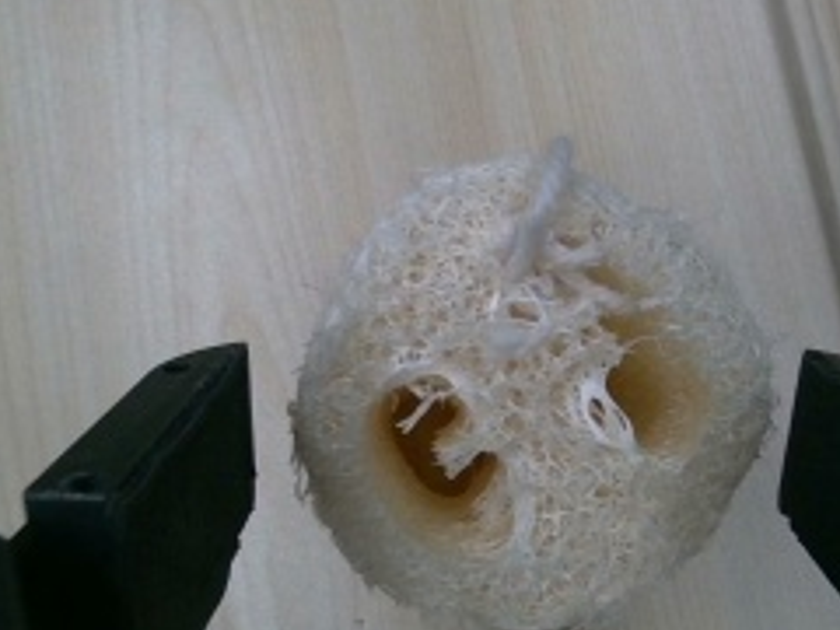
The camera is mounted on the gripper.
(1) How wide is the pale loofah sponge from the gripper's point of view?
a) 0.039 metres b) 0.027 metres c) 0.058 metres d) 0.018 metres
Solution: c)
